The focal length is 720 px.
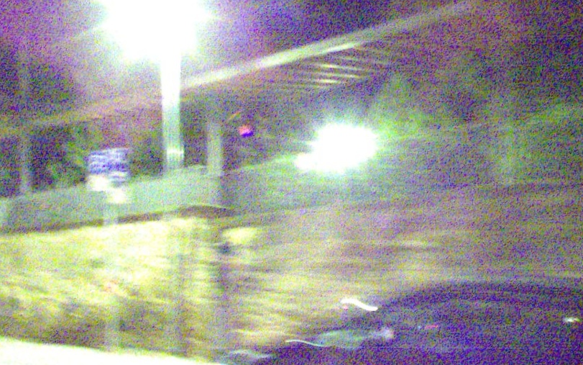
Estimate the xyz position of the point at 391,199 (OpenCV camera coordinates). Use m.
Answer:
(1.69, 0.28, 12.05)

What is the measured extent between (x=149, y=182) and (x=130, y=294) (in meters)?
2.64

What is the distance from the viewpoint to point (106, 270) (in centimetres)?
1431

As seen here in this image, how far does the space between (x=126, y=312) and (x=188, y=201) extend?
2.39 metres

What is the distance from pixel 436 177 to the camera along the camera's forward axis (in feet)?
36.7

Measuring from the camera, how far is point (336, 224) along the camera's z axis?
1059 cm

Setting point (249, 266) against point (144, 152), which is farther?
point (144, 152)

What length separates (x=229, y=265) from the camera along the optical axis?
1113 centimetres

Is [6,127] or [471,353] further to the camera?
[6,127]

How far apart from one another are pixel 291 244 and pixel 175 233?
7.91 feet

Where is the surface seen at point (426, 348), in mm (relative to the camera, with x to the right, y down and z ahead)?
(918, 1088, 4725)

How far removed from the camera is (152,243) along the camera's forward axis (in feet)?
44.6

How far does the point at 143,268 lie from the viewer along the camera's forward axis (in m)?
13.6

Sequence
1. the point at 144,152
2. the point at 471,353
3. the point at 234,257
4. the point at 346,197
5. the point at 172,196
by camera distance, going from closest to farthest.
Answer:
the point at 471,353 < the point at 234,257 < the point at 346,197 < the point at 172,196 < the point at 144,152

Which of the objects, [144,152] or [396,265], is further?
[144,152]

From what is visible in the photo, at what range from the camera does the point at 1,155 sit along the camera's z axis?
111 ft

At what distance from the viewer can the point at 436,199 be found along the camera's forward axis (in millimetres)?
9422

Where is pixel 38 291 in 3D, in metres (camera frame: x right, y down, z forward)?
(-5.44, 2.32, 15.72)

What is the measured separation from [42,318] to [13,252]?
199 cm

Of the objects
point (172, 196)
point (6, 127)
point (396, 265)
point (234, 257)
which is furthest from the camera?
point (6, 127)

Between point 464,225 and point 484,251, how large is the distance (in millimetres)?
441

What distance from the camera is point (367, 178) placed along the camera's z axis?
37.2ft

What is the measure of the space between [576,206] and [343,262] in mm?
3502
